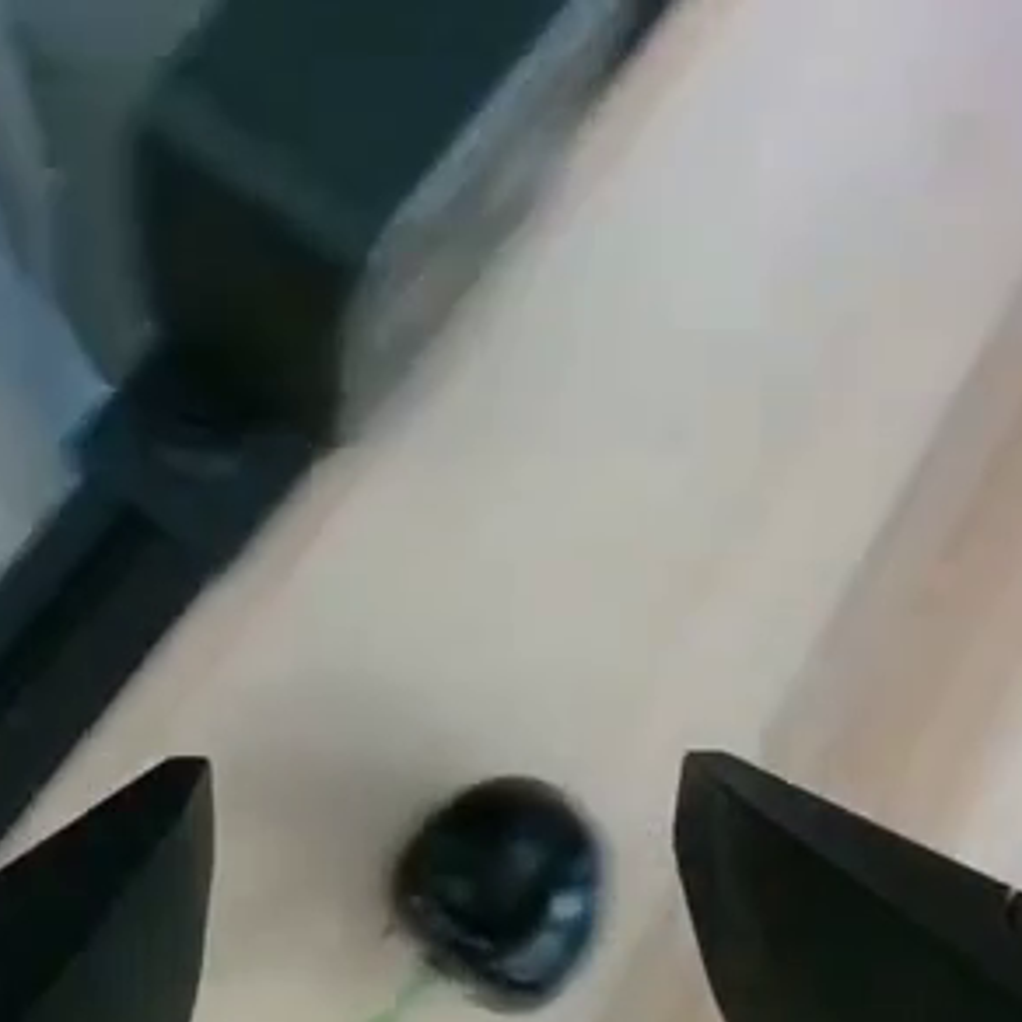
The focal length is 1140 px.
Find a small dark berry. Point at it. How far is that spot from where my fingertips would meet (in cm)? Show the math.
Where the fingertips would meet: at (470, 820), depth ≈ 10.9 cm
Small dark berry: at (505, 890), depth ≈ 13.3 cm
Forward = object depth - fingertip depth = 13.3 - 10.9 = 2.4 cm
Right of the fingertips ≈ 0.7 cm
Down from the fingertips ≈ 1.3 cm
Total distance = √(forward² + right² + down²) = √(2.4² + 0.7² + 1.3²) = 2.8 cm
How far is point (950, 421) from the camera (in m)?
0.159
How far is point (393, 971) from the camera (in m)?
0.137
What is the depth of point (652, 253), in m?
0.157
